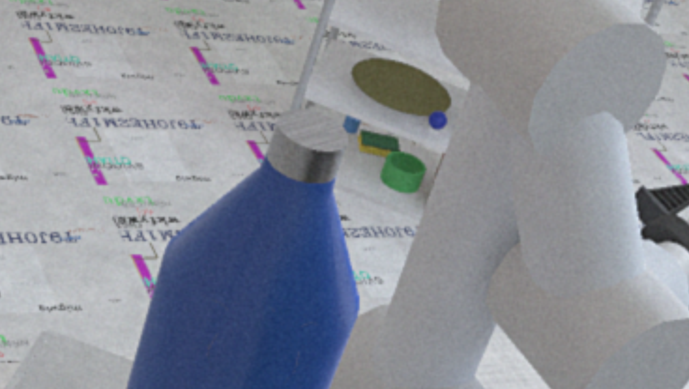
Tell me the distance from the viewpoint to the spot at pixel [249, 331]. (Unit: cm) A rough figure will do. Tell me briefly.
About 58 cm from the camera.

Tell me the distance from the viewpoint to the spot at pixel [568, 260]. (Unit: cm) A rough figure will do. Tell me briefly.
About 94 cm from the camera.

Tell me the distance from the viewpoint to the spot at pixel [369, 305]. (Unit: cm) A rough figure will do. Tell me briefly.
About 274 cm from the camera.

